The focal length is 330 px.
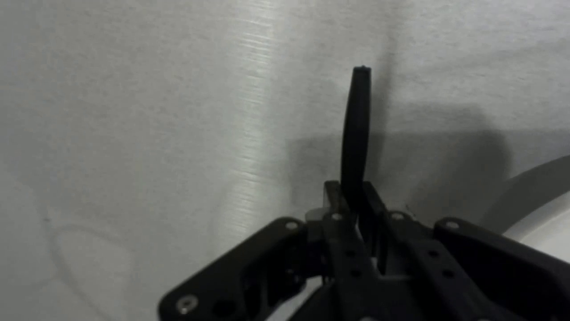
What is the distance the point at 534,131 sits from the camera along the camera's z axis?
6.52 inches

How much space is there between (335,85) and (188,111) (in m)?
0.09

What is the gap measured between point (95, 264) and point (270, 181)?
178 millimetres

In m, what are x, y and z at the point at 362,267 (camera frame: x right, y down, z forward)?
(0.021, 0.030, 0.092)

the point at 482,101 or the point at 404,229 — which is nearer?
the point at 404,229

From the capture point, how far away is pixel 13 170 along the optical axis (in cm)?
25.5

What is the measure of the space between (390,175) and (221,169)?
0.11m

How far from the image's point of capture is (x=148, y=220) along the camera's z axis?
9.57 inches

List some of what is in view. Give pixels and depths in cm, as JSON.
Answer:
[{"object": "fork", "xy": [356, 121], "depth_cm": 13.8}]

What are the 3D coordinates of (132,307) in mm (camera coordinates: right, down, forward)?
(-134, 126, 282)

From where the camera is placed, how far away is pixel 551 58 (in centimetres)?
15.4

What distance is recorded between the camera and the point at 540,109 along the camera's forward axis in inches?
6.37

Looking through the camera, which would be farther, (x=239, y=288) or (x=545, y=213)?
(x=545, y=213)

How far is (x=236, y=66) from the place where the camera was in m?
0.19

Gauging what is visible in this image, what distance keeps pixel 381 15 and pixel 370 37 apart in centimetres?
1.1

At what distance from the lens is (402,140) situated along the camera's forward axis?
18.2cm

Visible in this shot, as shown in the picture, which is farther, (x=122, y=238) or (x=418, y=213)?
(x=122, y=238)

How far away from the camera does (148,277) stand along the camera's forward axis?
0.867 feet
